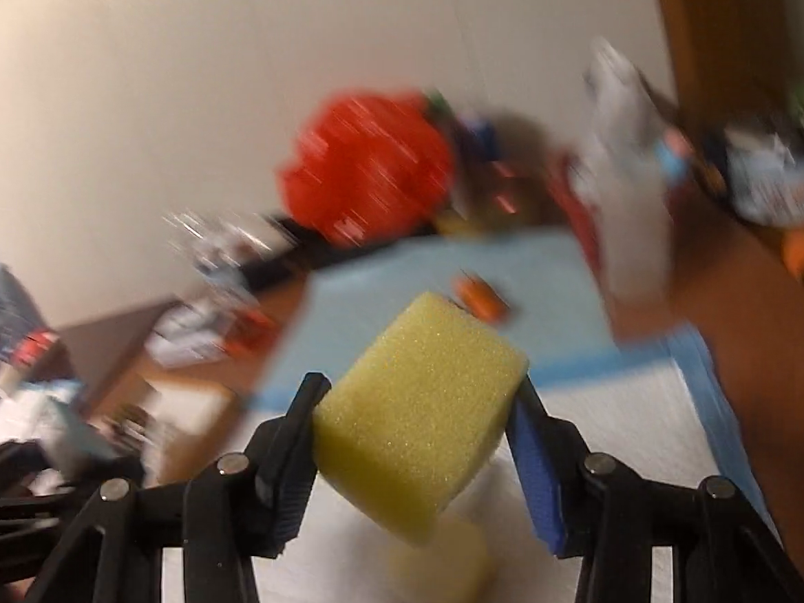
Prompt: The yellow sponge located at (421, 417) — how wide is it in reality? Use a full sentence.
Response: Measured across, the yellow sponge located at (421, 417) comes to 4.4 centimetres.

